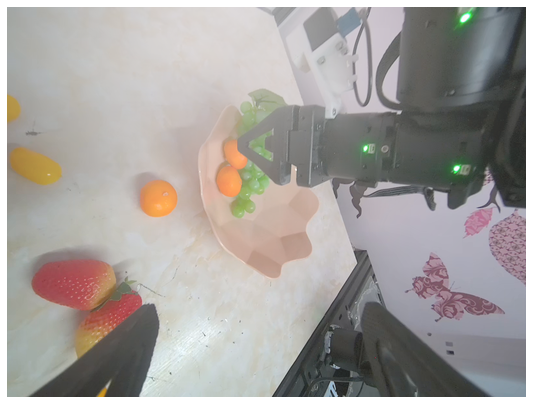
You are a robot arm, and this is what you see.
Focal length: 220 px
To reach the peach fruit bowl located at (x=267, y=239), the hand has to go right.
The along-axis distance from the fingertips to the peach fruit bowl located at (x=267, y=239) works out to 23.3 cm.
